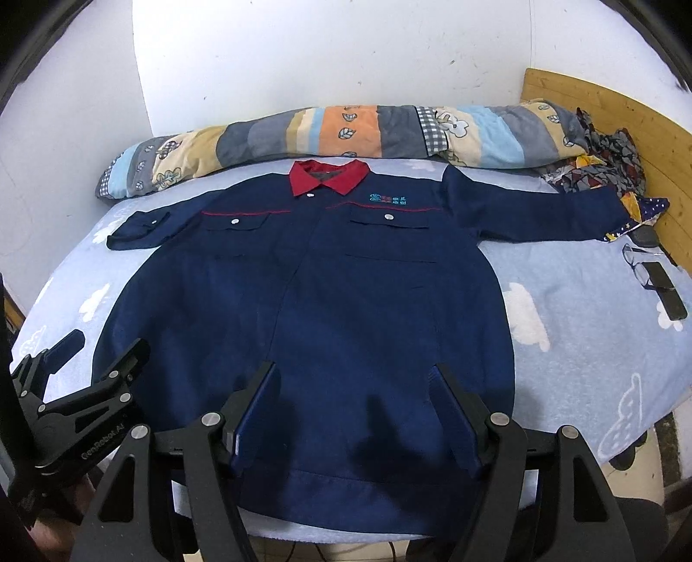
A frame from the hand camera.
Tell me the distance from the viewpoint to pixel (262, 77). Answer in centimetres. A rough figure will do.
Estimated at 98 cm.
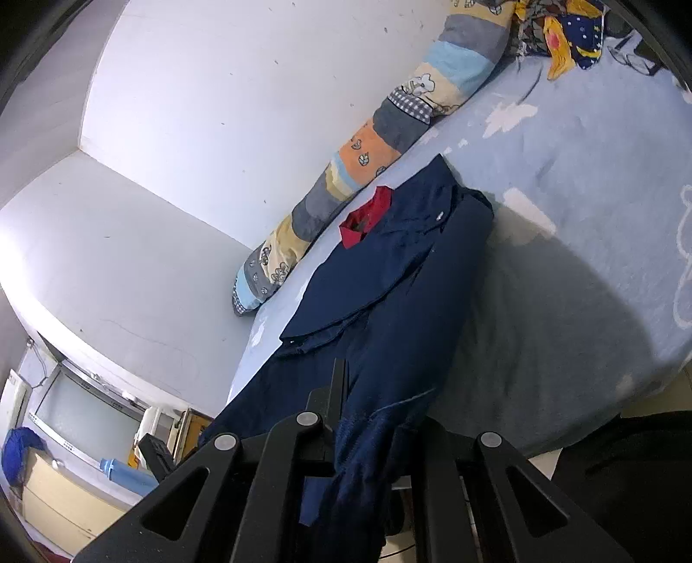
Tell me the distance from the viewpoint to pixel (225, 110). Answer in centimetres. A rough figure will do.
Estimated at 103 cm.
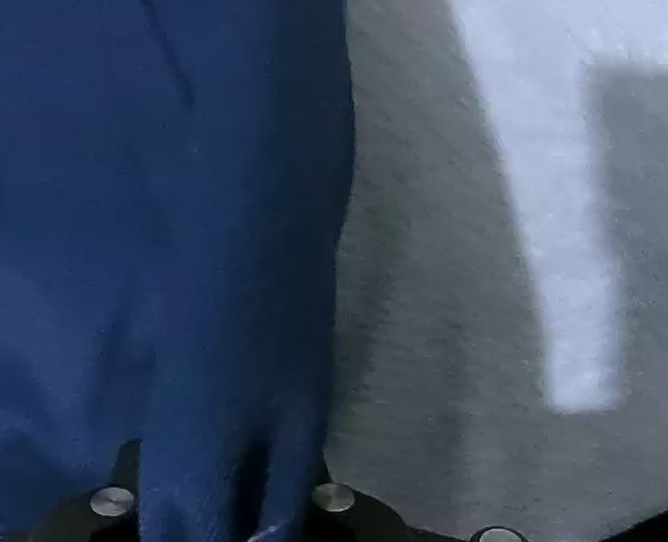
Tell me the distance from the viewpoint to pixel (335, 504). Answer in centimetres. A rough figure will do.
Estimated at 8 cm.
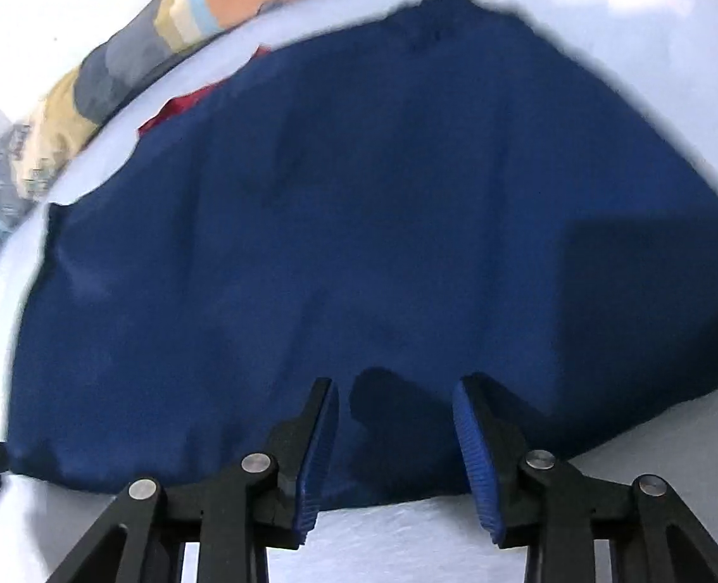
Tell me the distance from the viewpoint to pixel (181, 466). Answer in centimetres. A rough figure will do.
Estimated at 15 cm.
